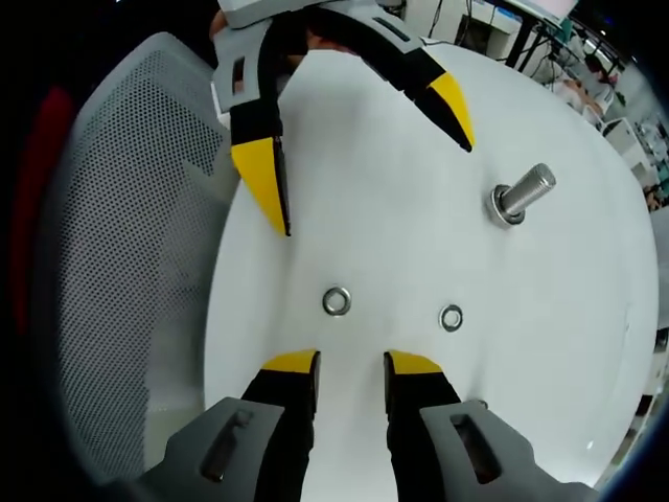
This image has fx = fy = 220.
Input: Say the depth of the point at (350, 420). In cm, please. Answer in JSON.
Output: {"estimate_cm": 12.5}
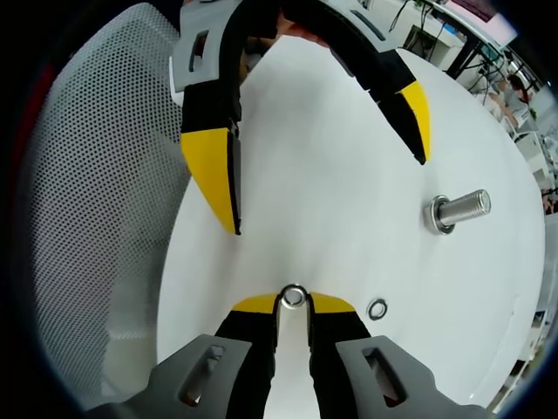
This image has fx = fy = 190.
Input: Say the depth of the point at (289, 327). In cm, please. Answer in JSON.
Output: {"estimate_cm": 12.0}
